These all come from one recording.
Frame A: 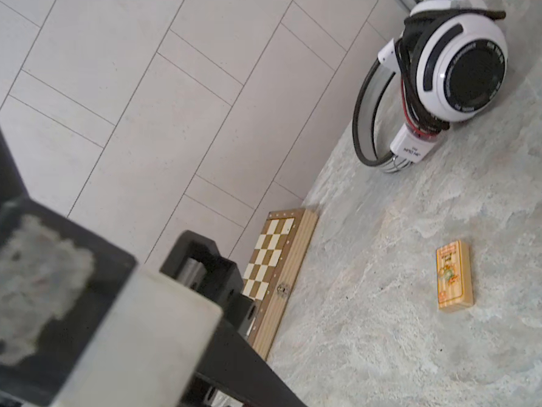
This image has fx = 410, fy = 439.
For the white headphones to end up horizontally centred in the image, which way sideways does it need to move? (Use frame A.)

left

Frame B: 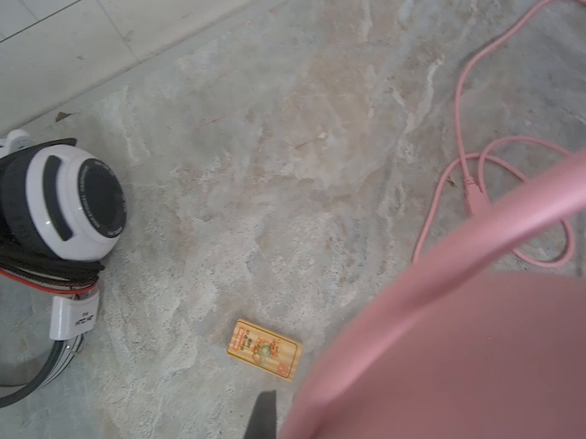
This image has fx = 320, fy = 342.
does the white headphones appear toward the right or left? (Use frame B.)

left

